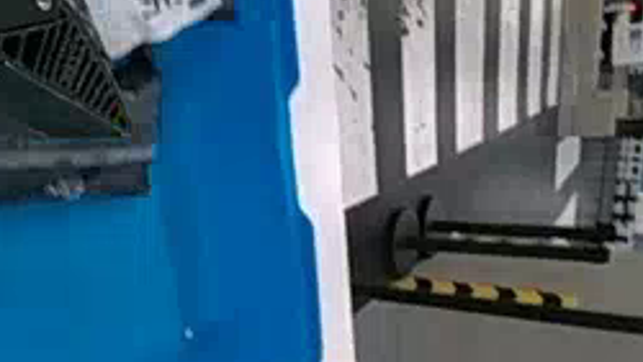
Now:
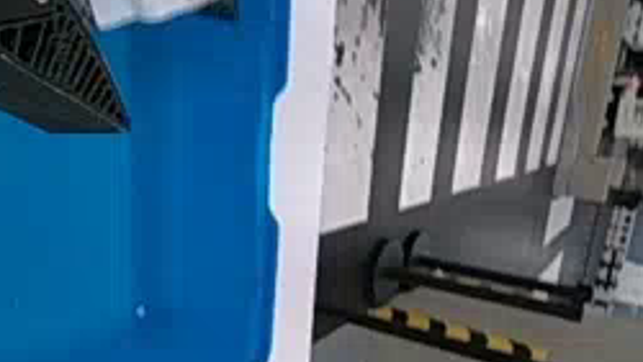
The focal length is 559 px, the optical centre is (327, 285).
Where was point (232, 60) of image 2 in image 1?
[242, 65]
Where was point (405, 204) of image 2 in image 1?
[412, 171]
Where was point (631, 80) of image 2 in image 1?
[621, 6]
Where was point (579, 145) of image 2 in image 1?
[579, 81]
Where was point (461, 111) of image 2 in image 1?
[454, 68]
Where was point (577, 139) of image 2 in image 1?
[575, 76]
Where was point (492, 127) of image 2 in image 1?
[487, 78]
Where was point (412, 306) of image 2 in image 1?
[434, 272]
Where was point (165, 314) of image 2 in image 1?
[213, 332]
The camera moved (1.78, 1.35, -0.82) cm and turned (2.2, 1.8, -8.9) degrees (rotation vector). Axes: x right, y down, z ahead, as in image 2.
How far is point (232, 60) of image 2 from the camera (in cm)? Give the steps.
Same point in image 1: (242, 65)
Lens distortion: small
With the camera's turn undone = (242, 65) rotated by (-2.2, -1.8, 8.9) degrees = (259, 77)
Disparity in x = 259 - 232 = 27 px
Pixels from centre = 259 - 327 = -68 px
Depth = (focal length * move right - pixels from centre * move ahead) / disparity = (559 * 1.78 - (-68) * (-0.82)) / 27 = (995.02 - 55.76) / 27 = 939.26 / 27 = 34.8 cm
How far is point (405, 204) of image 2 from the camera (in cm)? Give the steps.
Same point in image 1: (412, 171)
Lens distortion: small
With the camera's turn undone = (412, 171) rotated by (-2.2, -1.8, 8.9) degrees = (408, 207)
Disparity in x = 408 - 405 = 3 px, too small to triangulate
Depth by eye: about 271.1 cm
